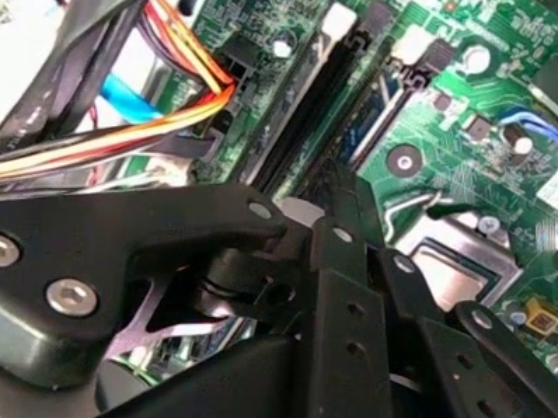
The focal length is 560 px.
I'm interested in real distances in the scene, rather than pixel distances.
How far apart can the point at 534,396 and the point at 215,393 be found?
0.064m

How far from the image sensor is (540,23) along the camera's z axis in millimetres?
162

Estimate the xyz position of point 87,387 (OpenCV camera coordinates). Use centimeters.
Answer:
(-2.7, 2.5, 7.7)

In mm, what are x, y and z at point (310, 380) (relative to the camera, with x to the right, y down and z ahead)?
(4, 23, 75)

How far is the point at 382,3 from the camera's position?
152 millimetres

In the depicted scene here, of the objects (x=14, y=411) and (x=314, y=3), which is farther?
(x=314, y=3)

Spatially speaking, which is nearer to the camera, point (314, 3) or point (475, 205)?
point (314, 3)

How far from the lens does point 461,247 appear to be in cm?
19.5

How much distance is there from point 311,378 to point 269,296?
4.0 cm

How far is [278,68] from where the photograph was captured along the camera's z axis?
0.172 meters

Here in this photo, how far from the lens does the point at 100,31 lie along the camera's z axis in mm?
122

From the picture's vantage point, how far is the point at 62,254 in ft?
0.268

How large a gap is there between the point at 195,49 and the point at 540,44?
103mm

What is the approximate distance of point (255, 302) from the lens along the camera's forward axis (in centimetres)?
11.3

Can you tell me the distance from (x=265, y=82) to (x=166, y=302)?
3.48 inches

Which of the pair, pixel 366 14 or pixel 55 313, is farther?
pixel 366 14

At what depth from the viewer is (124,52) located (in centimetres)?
18.3

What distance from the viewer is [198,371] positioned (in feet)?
0.253

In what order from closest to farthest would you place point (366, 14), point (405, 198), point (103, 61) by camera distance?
1. point (103, 61)
2. point (366, 14)
3. point (405, 198)

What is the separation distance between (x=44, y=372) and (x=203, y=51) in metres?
0.089

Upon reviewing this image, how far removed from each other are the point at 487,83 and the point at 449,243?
5.6 centimetres

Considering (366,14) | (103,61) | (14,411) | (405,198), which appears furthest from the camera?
(405,198)

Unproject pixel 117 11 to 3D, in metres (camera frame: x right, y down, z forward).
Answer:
(-0.030, -0.036, 0.105)
